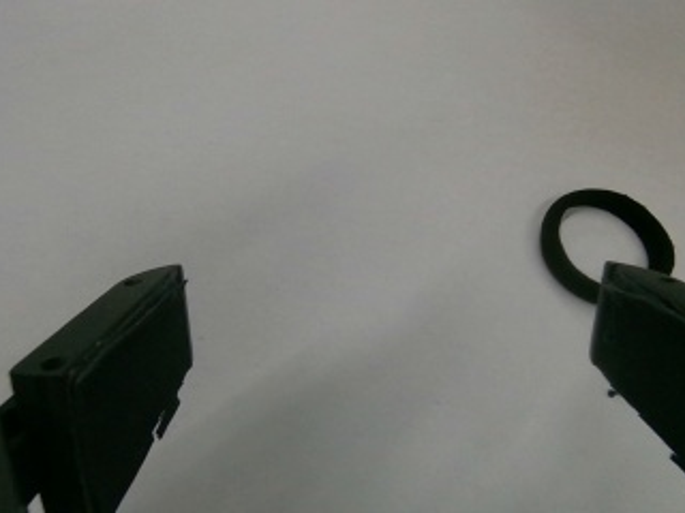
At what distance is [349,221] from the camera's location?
0.170 meters

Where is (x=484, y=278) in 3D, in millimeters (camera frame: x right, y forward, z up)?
(49, 159, -8)

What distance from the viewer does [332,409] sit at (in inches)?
5.22

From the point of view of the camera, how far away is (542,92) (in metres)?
0.219

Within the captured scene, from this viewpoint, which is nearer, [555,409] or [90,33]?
[555,409]

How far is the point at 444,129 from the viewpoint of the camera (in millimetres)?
201

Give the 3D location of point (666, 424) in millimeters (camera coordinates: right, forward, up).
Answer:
(53, 75, -27)

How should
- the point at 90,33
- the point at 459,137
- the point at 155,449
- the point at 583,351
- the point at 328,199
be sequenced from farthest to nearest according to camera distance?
the point at 90,33, the point at 459,137, the point at 328,199, the point at 583,351, the point at 155,449

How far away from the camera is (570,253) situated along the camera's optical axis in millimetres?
167

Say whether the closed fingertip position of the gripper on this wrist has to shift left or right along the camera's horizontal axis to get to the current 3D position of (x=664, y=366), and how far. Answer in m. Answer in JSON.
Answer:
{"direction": "right", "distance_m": 0.042}

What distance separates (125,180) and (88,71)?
7.4cm

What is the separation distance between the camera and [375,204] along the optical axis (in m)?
0.176

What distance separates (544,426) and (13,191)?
0.197m

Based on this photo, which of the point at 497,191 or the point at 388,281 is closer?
the point at 388,281

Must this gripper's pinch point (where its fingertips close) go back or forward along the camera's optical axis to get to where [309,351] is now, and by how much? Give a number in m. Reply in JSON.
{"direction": "forward", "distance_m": 0.028}

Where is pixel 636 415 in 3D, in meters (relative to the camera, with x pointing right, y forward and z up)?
(0.086, 0.135, -0.047)

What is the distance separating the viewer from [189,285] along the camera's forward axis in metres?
0.153

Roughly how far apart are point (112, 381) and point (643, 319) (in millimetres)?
85

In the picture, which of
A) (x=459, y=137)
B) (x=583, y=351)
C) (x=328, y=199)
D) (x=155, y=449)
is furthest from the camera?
(x=459, y=137)

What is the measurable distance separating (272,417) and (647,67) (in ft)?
0.816

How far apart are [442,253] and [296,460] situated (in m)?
0.084

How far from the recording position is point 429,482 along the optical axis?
0.123 metres

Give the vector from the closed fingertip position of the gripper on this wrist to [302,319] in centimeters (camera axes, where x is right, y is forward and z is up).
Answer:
(-2.2, 3.4, -1.2)

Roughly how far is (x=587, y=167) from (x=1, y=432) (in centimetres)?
20.6

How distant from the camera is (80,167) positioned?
7.03 inches

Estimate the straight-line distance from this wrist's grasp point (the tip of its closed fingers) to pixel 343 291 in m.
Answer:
0.042

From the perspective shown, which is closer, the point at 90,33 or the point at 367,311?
the point at 367,311
